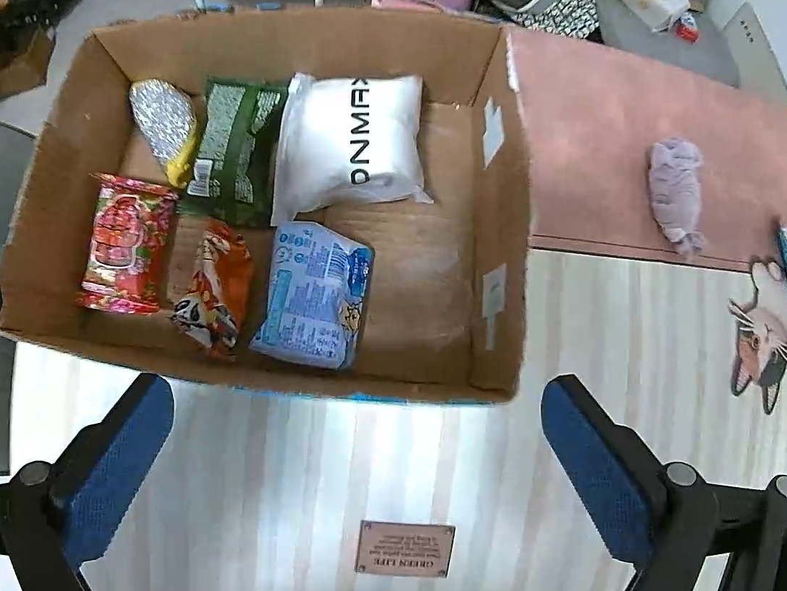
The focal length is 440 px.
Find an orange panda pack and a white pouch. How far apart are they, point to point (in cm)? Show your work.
Orange panda pack: pixel (211, 287), depth ≈ 28.7 cm
White pouch: pixel (359, 139), depth ≈ 30.3 cm
Difference in the image plane ≈ 14.2 cm
Depth difference = 30.3 - 28.7 = 1.6 cm
Straight-line distance = √(difference in the image plane² + depth difference²) = √(14.2² + 1.6²) = 14.3 cm
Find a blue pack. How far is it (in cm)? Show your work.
Position in the image: (316, 298)
Opposite edges: (298, 363), (330, 229)
Apparent size = √((330 - 298)² + (363 - 229)²) = 138 px
Physical size ≈ 9.7 cm
Depth = focal length × physical size / apparent size = 440 × 9.7 / 138 = 30.9 cm
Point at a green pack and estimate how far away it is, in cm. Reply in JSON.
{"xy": [236, 150], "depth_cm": 32.8}
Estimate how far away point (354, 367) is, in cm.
32.0
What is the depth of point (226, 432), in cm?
31.8
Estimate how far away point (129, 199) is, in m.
0.319
